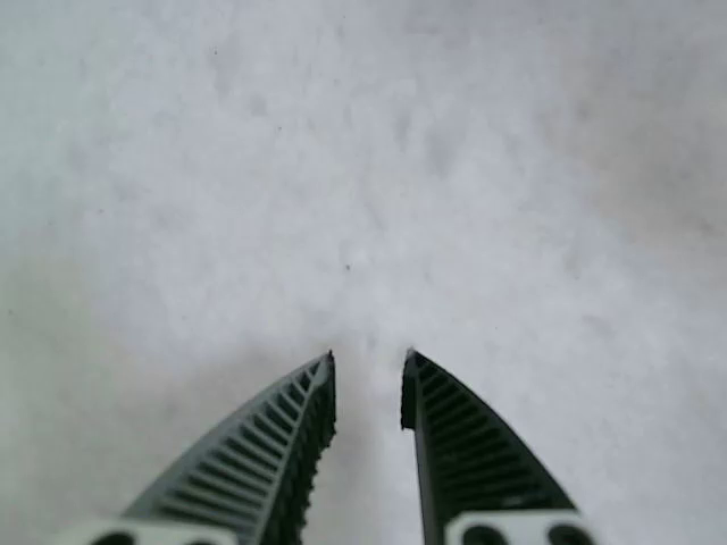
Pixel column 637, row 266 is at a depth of 15.2 cm.
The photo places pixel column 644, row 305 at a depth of 14.9 cm.
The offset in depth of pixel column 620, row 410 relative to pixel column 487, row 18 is -3.2 cm.
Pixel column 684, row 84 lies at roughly 16.4 cm from the camera.
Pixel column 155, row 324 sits 15.9 cm from the camera.
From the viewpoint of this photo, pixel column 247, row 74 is 17.8 cm away.
